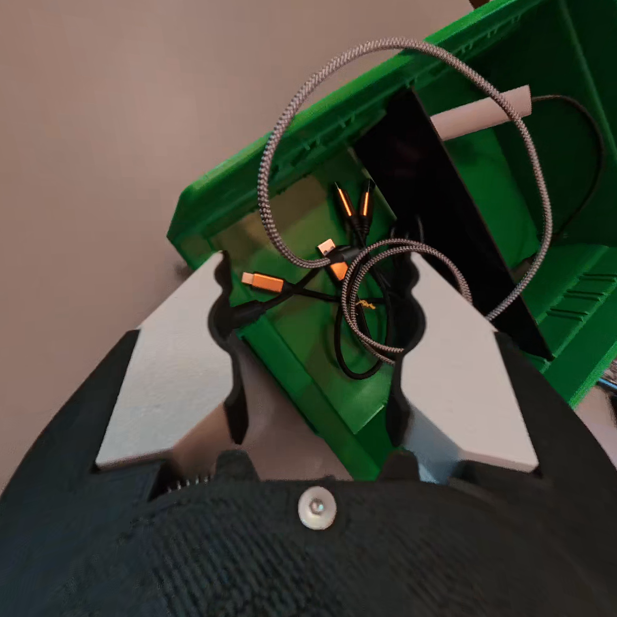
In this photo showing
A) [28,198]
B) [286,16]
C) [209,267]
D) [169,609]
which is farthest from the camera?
[286,16]

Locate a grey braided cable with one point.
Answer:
(391, 47)

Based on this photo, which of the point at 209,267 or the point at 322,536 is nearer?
the point at 322,536

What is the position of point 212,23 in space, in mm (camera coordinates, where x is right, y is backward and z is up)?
(-62, -195, 184)

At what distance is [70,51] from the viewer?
0.175m

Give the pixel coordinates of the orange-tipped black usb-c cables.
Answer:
[265, 280]

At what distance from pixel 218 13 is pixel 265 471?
0.312 meters

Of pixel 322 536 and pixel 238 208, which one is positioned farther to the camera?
pixel 238 208

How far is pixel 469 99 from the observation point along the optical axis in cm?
26.5

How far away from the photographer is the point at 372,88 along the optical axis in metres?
0.136

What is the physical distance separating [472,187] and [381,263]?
0.119m

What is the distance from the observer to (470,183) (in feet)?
0.905

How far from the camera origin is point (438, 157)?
0.577ft

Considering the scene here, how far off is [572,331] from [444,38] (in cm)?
20.7

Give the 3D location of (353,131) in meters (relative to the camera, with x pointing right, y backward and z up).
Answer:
(0.027, -0.181, 0.105)

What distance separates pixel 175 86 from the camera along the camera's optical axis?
0.637ft

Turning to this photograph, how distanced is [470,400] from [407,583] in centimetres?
3.8

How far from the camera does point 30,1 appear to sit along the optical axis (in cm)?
16.6

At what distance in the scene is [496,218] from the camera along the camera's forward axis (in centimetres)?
29.1

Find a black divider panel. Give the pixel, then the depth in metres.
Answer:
[454,207], 0.194 metres
